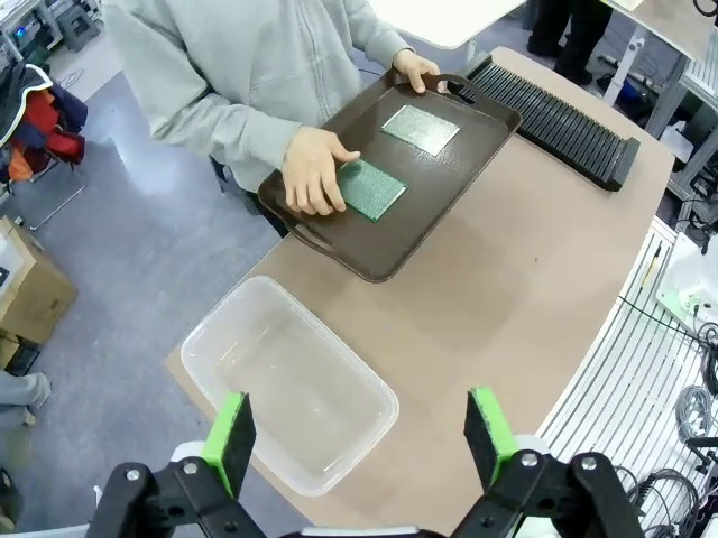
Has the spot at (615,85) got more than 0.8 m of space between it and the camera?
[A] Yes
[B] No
A
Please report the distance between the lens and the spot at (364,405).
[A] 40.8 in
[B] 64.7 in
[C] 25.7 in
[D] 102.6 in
C
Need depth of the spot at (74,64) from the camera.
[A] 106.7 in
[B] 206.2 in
A
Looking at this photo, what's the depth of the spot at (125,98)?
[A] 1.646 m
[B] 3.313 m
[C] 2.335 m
C
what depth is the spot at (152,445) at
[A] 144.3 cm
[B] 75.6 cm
A
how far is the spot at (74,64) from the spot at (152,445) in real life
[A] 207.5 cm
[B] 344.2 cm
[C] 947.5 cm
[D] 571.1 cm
B
